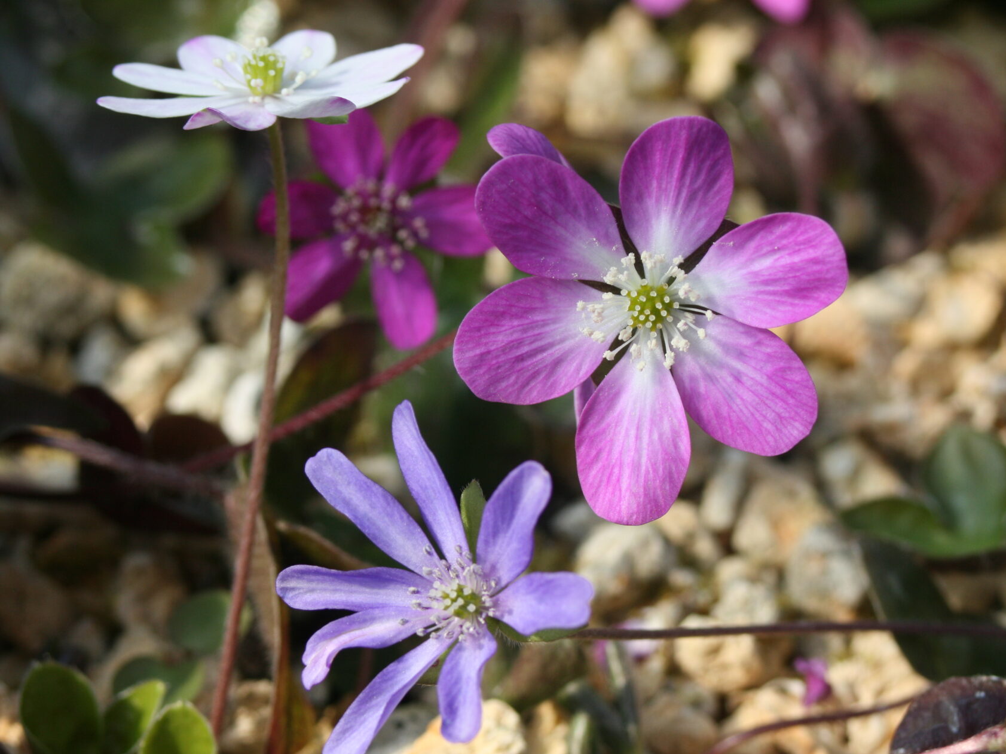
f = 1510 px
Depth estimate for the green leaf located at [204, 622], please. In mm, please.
121 millimetres
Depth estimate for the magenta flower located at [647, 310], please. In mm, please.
105 millimetres
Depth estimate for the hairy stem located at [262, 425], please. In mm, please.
109 millimetres
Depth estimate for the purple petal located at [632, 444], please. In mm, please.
103 millimetres
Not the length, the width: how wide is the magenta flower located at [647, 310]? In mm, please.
29 millimetres
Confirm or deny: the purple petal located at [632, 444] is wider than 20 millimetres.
no
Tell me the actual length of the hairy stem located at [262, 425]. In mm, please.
45 millimetres
